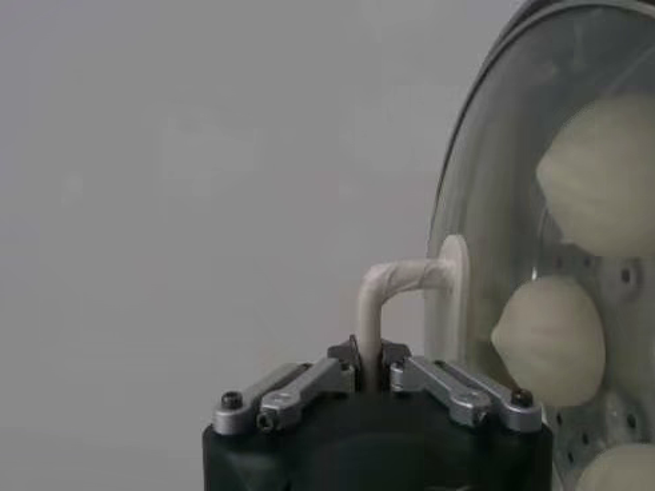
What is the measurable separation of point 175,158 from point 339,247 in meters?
0.20

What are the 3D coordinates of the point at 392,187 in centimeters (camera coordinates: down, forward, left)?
(-6.3, 47.7, -7.1)

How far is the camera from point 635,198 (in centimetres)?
17.2

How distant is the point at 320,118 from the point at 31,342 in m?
0.38

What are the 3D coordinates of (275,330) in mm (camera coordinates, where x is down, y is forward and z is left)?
(91, 475, 56)

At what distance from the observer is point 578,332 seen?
0.23m

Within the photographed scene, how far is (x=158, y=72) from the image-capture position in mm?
469

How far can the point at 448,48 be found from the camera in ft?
1.57

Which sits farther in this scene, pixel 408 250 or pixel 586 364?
pixel 408 250

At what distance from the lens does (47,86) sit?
0.46 metres

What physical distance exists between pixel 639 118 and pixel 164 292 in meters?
0.43

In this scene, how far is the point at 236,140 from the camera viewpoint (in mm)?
472

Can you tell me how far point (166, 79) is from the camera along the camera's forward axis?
469mm

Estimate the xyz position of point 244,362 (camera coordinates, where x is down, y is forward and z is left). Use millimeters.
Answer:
(125, 473, 89)

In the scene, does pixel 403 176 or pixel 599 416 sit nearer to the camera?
pixel 599 416

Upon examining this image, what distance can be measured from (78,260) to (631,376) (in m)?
0.48

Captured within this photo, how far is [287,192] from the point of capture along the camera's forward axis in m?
0.47

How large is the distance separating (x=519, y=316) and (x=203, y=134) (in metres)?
0.36

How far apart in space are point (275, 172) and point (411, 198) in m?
0.15

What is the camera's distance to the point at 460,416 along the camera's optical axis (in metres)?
0.15

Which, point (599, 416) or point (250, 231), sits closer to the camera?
point (599, 416)
